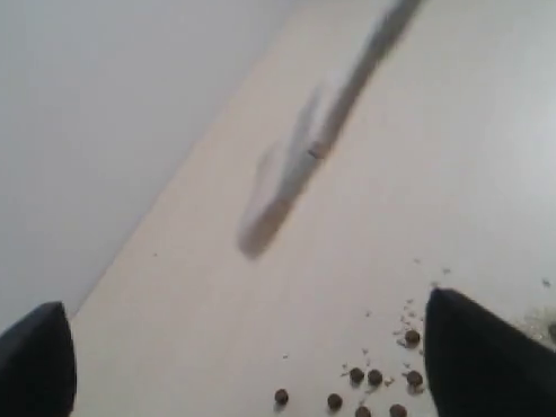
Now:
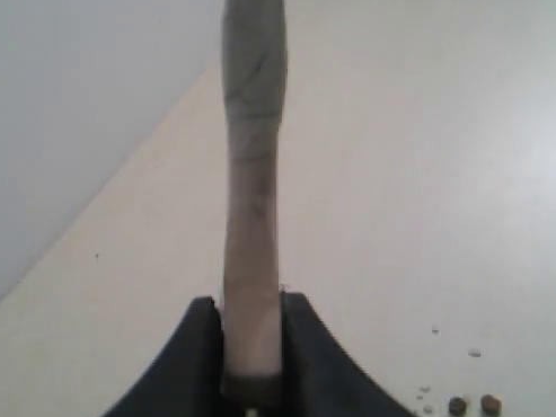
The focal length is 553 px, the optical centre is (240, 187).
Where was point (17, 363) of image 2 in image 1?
[106, 343]
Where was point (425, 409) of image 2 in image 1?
[410, 313]
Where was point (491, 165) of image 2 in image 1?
[458, 133]
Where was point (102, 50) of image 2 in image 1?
[139, 94]
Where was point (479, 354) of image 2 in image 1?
[449, 270]
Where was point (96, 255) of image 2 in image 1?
[156, 257]
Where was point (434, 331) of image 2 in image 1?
[416, 261]
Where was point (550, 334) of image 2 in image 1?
[499, 247]
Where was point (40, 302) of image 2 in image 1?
[117, 298]
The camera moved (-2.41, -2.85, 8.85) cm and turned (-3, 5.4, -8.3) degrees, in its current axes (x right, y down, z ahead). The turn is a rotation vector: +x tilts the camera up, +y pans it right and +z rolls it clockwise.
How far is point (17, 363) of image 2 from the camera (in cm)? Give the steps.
In image 1: (106, 343)
Lens distortion: small
Corrected for the turn = (106, 343) rotated by (3, -5.4, 8.3) degrees = (32, 291)
Parallax in y = 291 - 363 = -72 px
Pixels from centre = 291 - 187 = 104 px
Depth = (focal length * move down - pixels from centre * move ahead) / parallax = (553 * (-2.85) - 104 * 8.85) / (-72) = (-1576.05 - 920.4) / (-72) = -2496.45 / (-72) = 34.7 cm
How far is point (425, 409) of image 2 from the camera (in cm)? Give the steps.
In image 1: (410, 313)
Lens distortion: small
Corrected for the turn = (410, 313) rotated by (3, -5.4, 8.3) degrees = (336, 299)
Parallax in y = 299 - 409 = -110 px
Pixels from centre = 299 - 187 = 112 px
Depth = (focal length * move down - pixels from centre * move ahead) / parallax = (553 * (-2.85) - 112 * 8.85) / (-110) = (-1576.05 - 991.2) / (-110) = -2567.25 / (-110) = 23.3 cm
